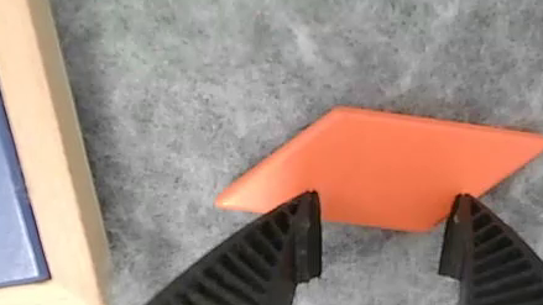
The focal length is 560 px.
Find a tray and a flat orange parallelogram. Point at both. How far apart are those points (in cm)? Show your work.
Tray: at (30, 74), depth ≈ 11.5 cm
Flat orange parallelogram: at (382, 167), depth ≈ 12.5 cm
Gap across the image ≈ 7.5 cm
Depth gap = 12.5 - 11.5 = 1.0 cm
Total distance = √(gap across the image² + depth gap²) = √(7.5² + 1.0²) = 7.6 cm
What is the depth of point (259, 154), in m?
0.13
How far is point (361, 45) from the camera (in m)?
0.13
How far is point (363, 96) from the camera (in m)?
0.13
